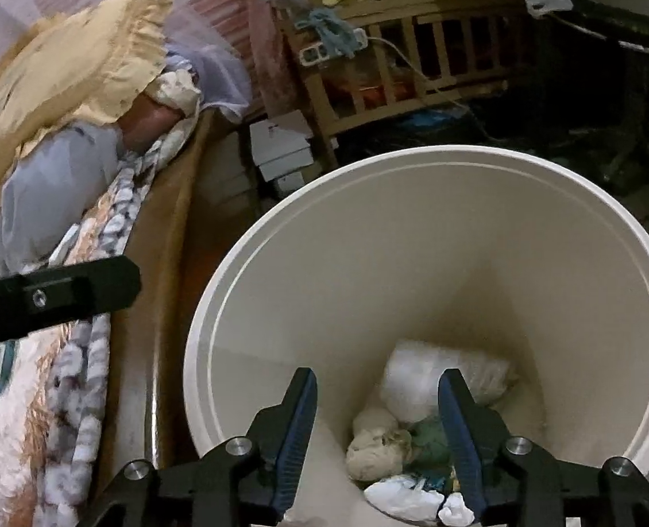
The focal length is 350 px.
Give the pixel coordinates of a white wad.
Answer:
(425, 382)

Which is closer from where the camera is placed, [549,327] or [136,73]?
[549,327]

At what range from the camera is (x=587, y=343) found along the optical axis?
197 millimetres

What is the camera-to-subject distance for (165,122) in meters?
0.461

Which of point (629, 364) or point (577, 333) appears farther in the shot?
point (577, 333)

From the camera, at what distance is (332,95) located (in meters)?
0.907

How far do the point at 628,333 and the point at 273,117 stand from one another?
131.5 cm

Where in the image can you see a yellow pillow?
(75, 60)

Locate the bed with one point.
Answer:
(41, 399)

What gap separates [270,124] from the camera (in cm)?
120.1

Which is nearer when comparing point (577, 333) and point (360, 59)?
point (577, 333)

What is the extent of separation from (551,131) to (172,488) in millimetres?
1187

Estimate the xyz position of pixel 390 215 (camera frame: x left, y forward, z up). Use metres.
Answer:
(-0.052, 0.277, 0.038)

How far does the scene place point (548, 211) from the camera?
0.678ft

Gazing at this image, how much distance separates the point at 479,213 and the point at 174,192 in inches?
12.53

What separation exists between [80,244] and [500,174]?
429mm

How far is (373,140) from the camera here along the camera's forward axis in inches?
39.82

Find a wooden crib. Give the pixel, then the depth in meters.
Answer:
(402,14), 0.750 meters

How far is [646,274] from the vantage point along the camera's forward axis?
0.127m

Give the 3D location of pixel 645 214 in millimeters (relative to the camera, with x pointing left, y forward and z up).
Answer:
(-829, 640, 152)

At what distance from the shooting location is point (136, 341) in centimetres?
21.1

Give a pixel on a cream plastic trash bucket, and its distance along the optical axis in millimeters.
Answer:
(207, 341), 195 millimeters
